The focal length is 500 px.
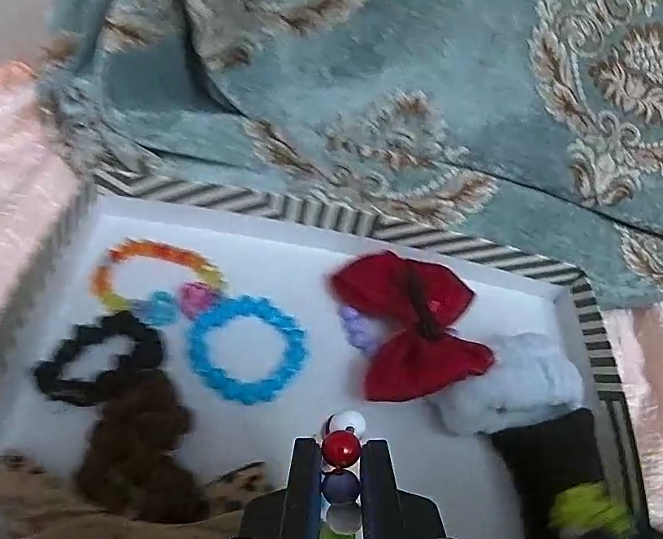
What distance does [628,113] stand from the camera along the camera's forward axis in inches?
13.91

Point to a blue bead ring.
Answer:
(244, 349)

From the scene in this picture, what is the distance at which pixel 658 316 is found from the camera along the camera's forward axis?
0.336m

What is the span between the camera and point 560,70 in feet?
1.113

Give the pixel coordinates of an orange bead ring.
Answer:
(157, 273)

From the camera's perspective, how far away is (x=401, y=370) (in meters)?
0.237

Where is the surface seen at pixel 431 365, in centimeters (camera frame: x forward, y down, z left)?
(23.5, 4.5, -4.8)

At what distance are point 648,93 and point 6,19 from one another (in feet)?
1.948

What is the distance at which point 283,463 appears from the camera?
22.0 cm

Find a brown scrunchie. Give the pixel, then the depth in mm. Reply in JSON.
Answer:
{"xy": [141, 449], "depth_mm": 191}

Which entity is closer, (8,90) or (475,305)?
(475,305)

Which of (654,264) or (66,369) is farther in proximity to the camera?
(654,264)

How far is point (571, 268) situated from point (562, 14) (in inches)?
7.83

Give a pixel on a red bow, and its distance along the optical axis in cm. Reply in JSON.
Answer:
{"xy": [412, 325], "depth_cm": 25.9}

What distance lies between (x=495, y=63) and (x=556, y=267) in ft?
0.525

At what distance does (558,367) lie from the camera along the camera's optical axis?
0.814 ft

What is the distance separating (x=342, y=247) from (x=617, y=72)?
0.892ft

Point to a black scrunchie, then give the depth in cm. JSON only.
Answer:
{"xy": [93, 357], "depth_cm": 23.1}

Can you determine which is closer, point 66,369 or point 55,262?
point 66,369

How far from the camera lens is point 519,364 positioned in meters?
0.246

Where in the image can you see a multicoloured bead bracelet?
[340,449]

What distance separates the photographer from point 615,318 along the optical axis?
1.139 feet

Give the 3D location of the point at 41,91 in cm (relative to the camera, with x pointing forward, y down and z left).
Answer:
(31.9, -14.2, 21.7)
